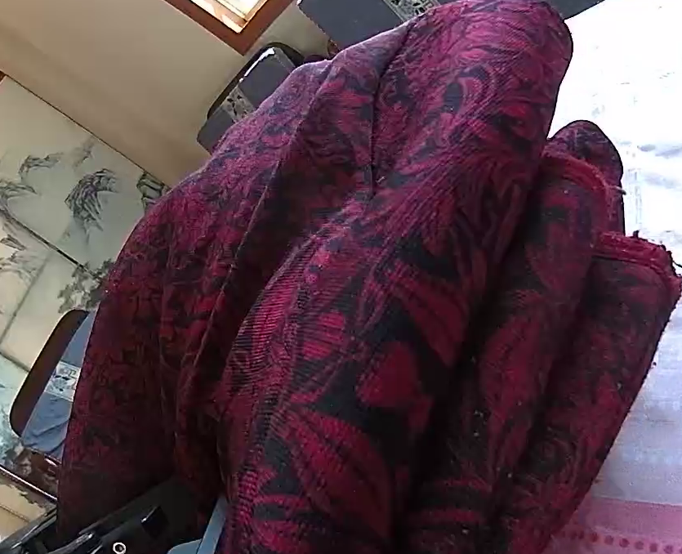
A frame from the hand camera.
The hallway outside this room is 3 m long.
Work out how far point (37, 252) is from the camera's viewpoint. Measure in metres. 1.8
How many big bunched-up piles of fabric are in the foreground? There is one big pile of fabric in the foreground.
Which one's nearer, point (31, 244) or the cloth at (396, 326)? cloth at (396, 326)
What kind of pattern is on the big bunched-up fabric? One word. Floral
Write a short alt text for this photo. A dark red and black patterned fabric lies bunched up on a pale surface, with a painted panel and chairs in the background.
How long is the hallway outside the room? The hallway is 3 m long.
